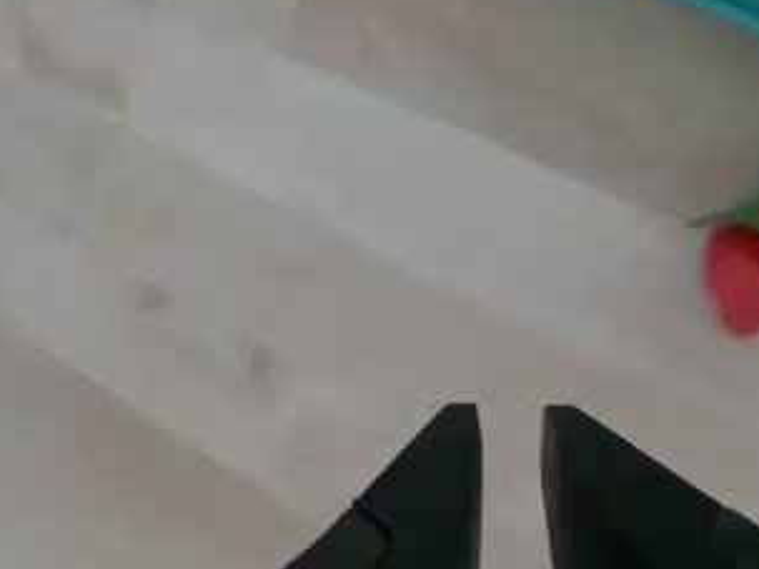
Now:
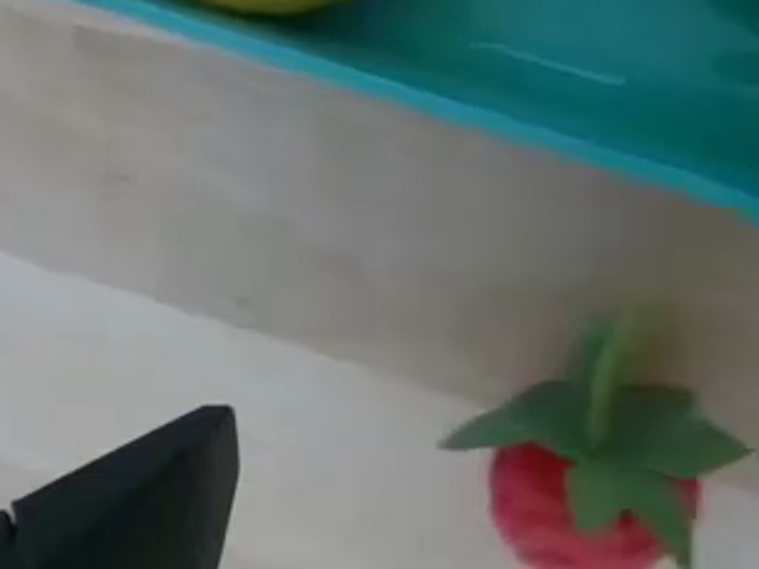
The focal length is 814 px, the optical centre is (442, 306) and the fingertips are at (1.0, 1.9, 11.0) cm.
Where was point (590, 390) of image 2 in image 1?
out of view
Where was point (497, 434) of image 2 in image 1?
[719, 226]
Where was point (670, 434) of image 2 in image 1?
out of view
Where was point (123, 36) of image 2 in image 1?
out of view
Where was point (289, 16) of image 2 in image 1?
out of view
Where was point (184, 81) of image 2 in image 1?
out of view
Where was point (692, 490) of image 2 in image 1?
out of view
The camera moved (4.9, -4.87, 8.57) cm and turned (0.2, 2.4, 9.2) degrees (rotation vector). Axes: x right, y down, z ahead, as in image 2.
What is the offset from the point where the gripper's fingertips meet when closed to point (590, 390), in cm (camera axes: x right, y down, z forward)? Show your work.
Same point in image 1: out of view, so can't triangulate
Depth: about 12.9 cm
Right of the camera = (x - centre x) * depth / focal length = (590 - 442) * 12.9 / 814 = 2.3 cm
Down from the camera = (y - centre y) * depth / focal length = (390 - 306) * 12.9 / 814 = 1.3 cm
Offset = (right, down, depth) - fingertips = (2.3, 1.3, 12.9) - (1.0, 1.9, 11.0) = (1.3, -0.6, 1.9) cm
Between the fingers? no
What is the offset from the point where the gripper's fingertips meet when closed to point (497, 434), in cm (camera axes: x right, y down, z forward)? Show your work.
Same point in image 1: (719, 226)
Lens distortion: small
Without the rotation = (719, 226) rotated by (-0.2, -2.4, -9.2) degrees = (666, 190)
Parallax in y = 190 - 434 = -244 px
Pixels from centre = 190 - 306 = -116 px
Depth = (focal length * move down - pixels from centre * move ahead) / parallax = (814 * (-4.87) - (-116) * 8.57) / (-244) = (-3964.18 - (-994.12)) / (-244) = -2970.06 / (-244) = 12.2 cm
Right of the camera = (x - centre x) * depth / focal length = (497 - 442) * 12.2 / 814 = 0.8 cm
Down from the camera = (y - centre y) * depth / focal length = (434 - 306) * 12.2 / 814 = 1.9 cm
Offset = (right, down, depth) - fingertips = (0.8, 1.9, 12.2) - (1.0, 1.9, 11.0) = (-0.2, 0.0, 1.2) cm
Between the fingers? maybe
